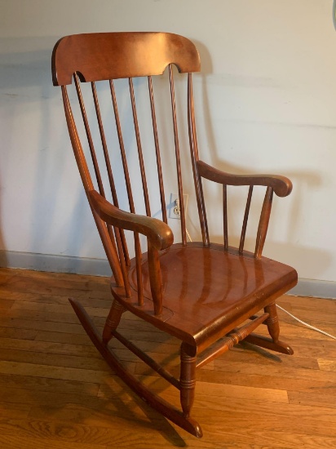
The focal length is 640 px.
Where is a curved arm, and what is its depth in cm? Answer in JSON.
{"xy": [245, 180], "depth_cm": 209.9}
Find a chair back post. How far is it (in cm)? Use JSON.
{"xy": [90, 187], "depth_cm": 194.3}
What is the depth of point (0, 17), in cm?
230.0
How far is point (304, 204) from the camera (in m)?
2.481
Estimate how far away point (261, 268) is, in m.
2.074
